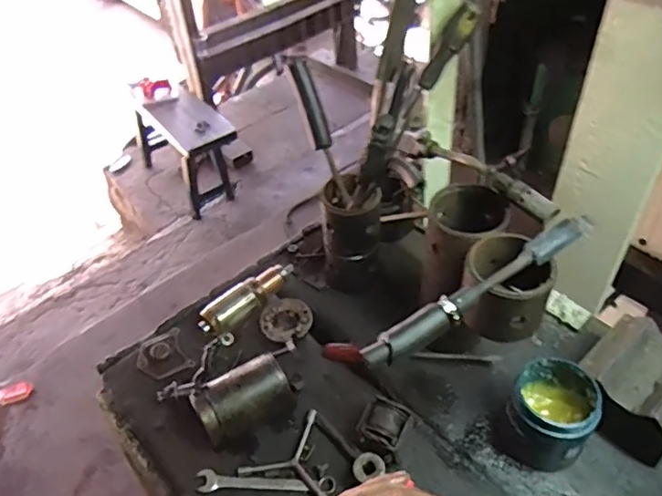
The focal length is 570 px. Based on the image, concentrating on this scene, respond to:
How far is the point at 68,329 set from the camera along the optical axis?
224.8cm

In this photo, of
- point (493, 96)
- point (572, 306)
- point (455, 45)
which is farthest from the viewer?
point (493, 96)

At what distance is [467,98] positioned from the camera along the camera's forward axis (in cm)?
226.9

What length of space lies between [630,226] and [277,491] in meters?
0.611

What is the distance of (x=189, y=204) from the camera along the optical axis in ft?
9.008

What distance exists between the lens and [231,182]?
2823mm

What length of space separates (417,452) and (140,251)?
209.0cm

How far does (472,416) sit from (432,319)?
0.255 meters

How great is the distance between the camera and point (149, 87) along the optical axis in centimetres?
255.2

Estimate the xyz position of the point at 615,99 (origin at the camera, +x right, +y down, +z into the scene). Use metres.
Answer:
(0.370, -0.193, 0.752)

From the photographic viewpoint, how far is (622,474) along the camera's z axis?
0.662 m

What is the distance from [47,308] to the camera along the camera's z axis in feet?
7.561

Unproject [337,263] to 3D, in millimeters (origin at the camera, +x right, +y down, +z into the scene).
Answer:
(9, 24, 853)

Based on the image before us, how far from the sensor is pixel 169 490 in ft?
2.313

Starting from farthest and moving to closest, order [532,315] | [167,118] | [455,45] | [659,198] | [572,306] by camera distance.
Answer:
1. [167,118]
2. [659,198]
3. [572,306]
4. [455,45]
5. [532,315]

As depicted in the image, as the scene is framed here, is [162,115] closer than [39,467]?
No

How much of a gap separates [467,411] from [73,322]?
1.944 metres

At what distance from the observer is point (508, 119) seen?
2.335 meters

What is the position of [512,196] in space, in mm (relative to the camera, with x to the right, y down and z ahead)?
(197, -56, 627)

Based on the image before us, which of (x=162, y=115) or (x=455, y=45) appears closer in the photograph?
(x=455, y=45)

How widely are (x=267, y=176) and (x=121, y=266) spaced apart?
32.32 inches

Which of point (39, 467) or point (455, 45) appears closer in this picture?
point (455, 45)

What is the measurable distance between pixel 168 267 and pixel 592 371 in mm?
2111
